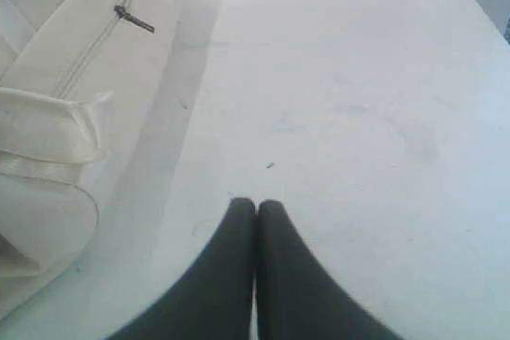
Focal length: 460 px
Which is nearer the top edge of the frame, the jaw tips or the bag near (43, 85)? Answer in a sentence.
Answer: The bag near (43, 85) is closer to the top edge than the jaw tips.
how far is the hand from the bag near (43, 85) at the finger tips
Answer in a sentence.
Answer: The bag near (43, 85) sits 0.220 metres from the gripper's fingertips.
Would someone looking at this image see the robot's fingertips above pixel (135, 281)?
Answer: Yes.
